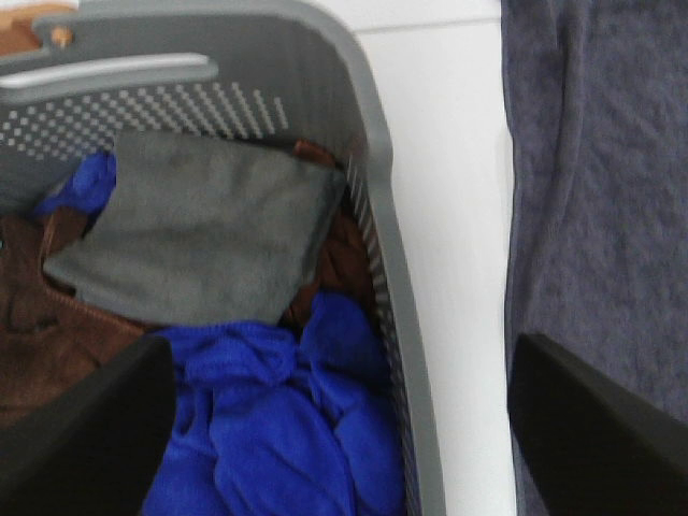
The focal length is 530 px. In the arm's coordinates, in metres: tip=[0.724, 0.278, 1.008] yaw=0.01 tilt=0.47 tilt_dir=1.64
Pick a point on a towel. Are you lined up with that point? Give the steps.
Towel: pixel (603, 182)
Where the gripper would land: (342, 319)
Error right in the picture ≈ 0.198 m
Error up in the picture ≈ 0.105 m
Picture right, in the arm's axes = (cos(yaw), sin(yaw)) = (cos(0.01), sin(0.01)) = (1.000, 0.010)
Picture up, in the arm's axes = (-sin(yaw), cos(yaw)) = (-0.010, 1.000)
Move = error right × picture right + error up × picture up = 0.198 × (1.000, 0.010) + 0.105 × (-0.010, 1.000) = (0.197, 0.107) m
New position = tip + move = (0.724, 0.278) + (0.197, 0.107) = (0.921, 0.385) m
Length of the move = √(0.197² + 0.107²) = 0.224 m
Lined up (within 0.02 m)? 0.224 ≥ 0.02, so no
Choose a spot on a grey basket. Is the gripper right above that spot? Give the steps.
Grey basket: pixel (376, 215)
Where the gripper would land: (342, 319)
Error right in the picture ≈ 0.015 m
Error up in the picture ≈ 0.053 m
Picture right, in the arm's axes = (cos(yaw), sin(yaw)) = (cos(0.01), sin(0.01)) = (1.000, 0.010)
Picture up, in the arm's axes = (-sin(yaw), cos(yaw)) = (-0.010, 1.000)
Move = error right × picture right + error up × picture up = 0.015 × (1.000, 0.010) + 0.053 × (-0.010, 1.000) = (0.014, 0.053) m
New position = tip + move = (0.724, 0.278) + (0.014, 0.053) = (0.738, 0.331) m
Length of the move = √(0.014² + 0.053²) = 0.055 m
Lined up (within 0.02 m)? 0.055 ≥ 0.02, so no
